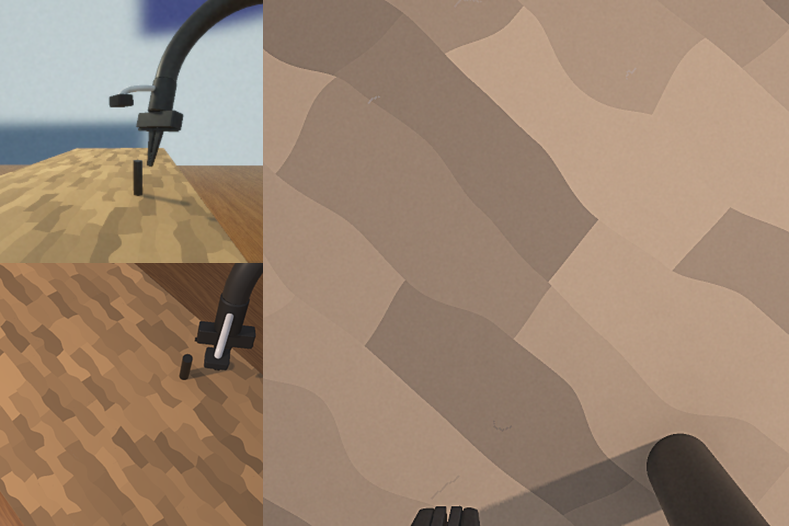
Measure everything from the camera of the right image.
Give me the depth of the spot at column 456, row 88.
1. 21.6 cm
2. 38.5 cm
1
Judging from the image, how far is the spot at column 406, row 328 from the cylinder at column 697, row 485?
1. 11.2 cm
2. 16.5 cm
1
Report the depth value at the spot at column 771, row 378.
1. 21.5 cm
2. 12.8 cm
1
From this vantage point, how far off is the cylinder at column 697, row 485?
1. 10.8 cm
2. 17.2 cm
2
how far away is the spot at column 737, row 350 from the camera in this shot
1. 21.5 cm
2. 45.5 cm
1
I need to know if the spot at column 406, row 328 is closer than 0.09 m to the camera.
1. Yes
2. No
2
